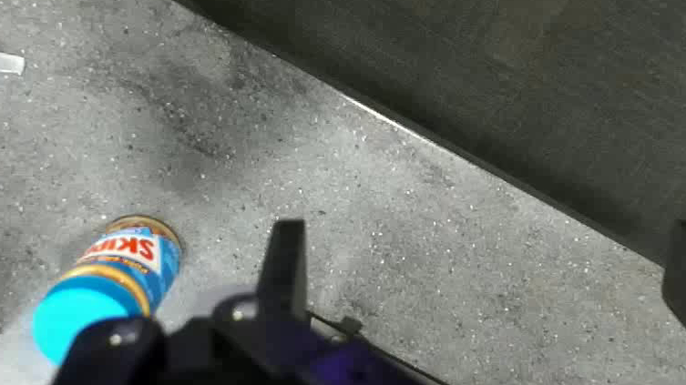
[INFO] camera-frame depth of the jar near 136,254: 52cm.
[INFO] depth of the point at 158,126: 56cm.
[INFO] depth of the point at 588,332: 62cm.
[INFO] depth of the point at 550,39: 147cm.
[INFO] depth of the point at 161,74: 54cm.
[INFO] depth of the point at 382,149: 56cm.
